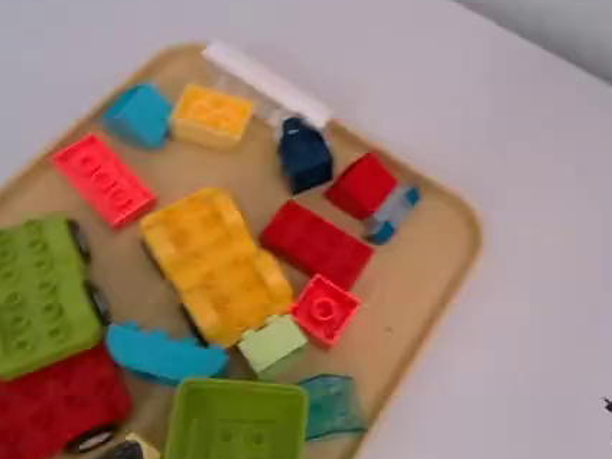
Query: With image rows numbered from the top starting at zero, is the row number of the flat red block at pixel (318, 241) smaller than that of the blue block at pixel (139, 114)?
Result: No
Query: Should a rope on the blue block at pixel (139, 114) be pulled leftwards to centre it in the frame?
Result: No
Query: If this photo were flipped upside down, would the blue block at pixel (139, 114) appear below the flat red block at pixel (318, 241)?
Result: Yes
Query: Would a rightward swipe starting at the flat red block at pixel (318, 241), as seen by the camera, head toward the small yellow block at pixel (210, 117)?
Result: No
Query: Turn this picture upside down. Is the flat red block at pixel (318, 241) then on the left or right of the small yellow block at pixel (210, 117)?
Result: Left
